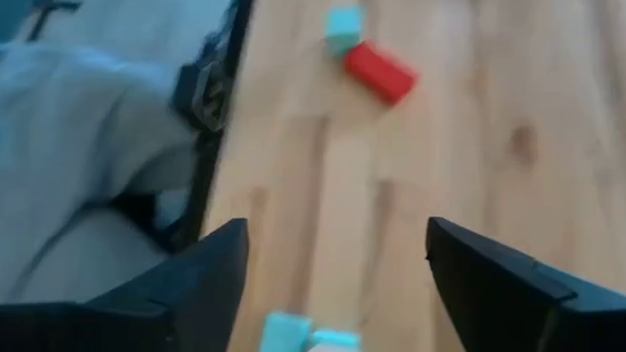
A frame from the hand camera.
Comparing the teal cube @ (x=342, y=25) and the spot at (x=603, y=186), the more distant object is the teal cube @ (x=342, y=25).
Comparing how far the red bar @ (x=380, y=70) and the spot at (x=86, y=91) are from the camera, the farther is the spot at (x=86, y=91).
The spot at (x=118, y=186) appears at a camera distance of 50.9 cm.
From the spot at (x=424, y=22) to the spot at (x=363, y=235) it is 21.0 cm.
